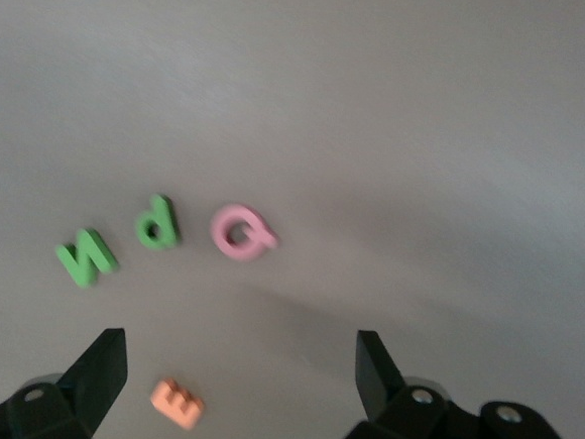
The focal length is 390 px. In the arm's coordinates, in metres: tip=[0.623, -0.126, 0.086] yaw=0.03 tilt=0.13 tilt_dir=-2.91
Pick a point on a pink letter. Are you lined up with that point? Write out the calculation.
Pink letter: at (260, 239)
Going straight down, the gripper lands at: (266, 284)
Offset right in the image ≈ -0.002 m
Offset up in the image ≈ 0.032 m
Image right, in the arm's axes = (cos(yaw), sin(yaw)) = (cos(0.03), sin(0.03)) = (1.000, 0.030)
Image up, in the arm's axes = (-sin(yaw), cos(yaw)) = (-0.030, 1.000)
Move = offset right × image right + offset up × image up = -0.002 × (1.000, 0.030) + 0.032 × (-0.030, 1.000) = (-0.003, 0.032) m
Target = tip + move = (0.623, -0.126) + (-0.003, 0.032) = (0.620, -0.094) m
Length of the move = √((-0.003)² + 0.032²) = 0.032 m
Lined up (within 0.02 m)? 0.032 ≥ 0.02, so no
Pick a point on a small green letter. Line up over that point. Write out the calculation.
Small green letter: at (155, 225)
Going straight down, the gripper lands at: (266, 284)
Offset right in the image ≈ -0.073 m
Offset up in the image ≈ 0.039 m
Image right, in the arm's axes = (cos(yaw), sin(yaw)) = (cos(0.03), sin(0.03)) = (1.000, 0.030)
Image up, in the arm's axes = (-sin(yaw), cos(yaw)) = (-0.030, 1.000)
Move = offset right × image right + offset up × image up = -0.073 × (1.000, 0.030) + 0.039 × (-0.030, 1.000) = (-0.074, 0.037) m
Target = tip + move = (0.623, -0.126) + (-0.074, 0.037) = (0.549, -0.089) m
Length of the move = √((-0.074)² + 0.037²) = 0.083 m
Lined up before the move (within 0.02 m)? 0.083 ≥ 0.02, so no
